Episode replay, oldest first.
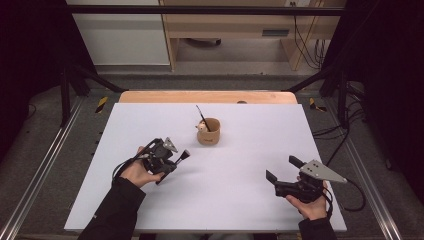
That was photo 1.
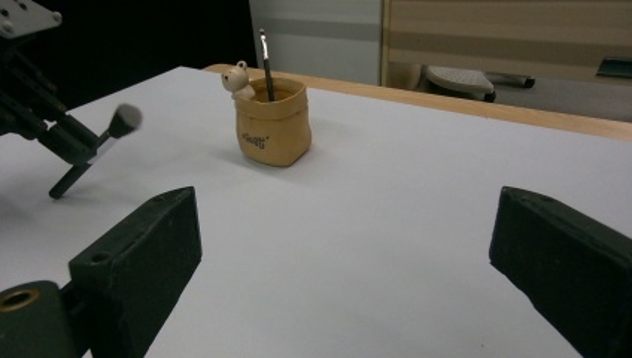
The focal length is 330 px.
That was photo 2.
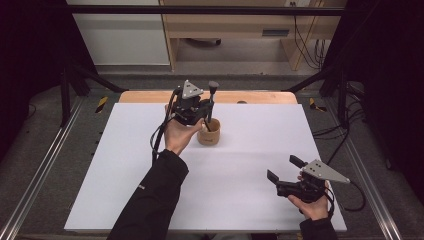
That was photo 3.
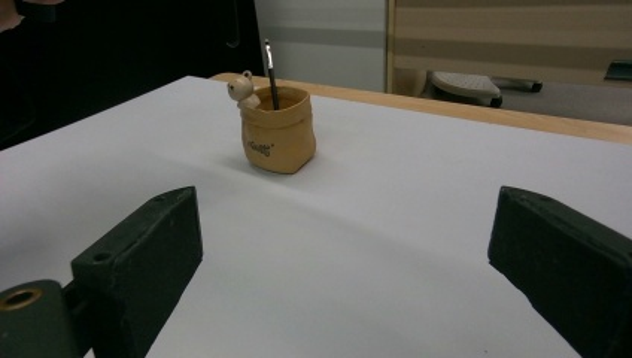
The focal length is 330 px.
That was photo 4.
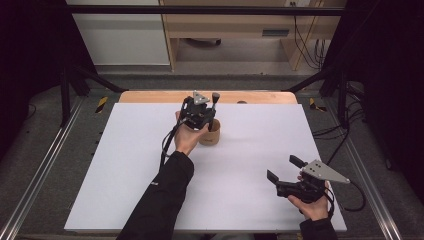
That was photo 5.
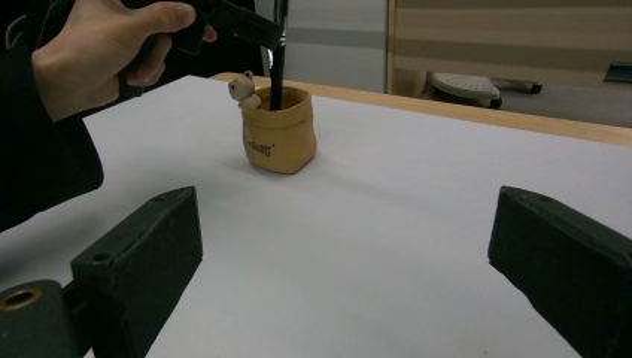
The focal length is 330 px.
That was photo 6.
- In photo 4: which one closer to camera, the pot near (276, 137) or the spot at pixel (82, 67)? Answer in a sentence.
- Of the pot near (276, 137) and the spot at pixel (82, 67), the lower depth value goes to the pot near (276, 137).
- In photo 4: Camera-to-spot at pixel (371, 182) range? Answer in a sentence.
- From the lens, the spot at pixel (371, 182) is about 333 mm away.
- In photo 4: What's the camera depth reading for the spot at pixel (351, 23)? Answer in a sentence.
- The spot at pixel (351, 23) is at a depth of 1502 mm.
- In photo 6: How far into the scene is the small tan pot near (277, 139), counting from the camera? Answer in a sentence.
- The small tan pot near (277, 139) appears at a camera distance of 335 mm.
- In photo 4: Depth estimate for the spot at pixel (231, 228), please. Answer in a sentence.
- Measured from the camera, the spot at pixel (231, 228) is 297 mm away.
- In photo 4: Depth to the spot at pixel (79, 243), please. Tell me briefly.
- The spot at pixel (79, 243) sits 298 mm from the camera.
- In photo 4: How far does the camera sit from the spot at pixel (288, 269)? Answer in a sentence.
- The spot at pixel (288, 269) appears at a camera distance of 253 mm.
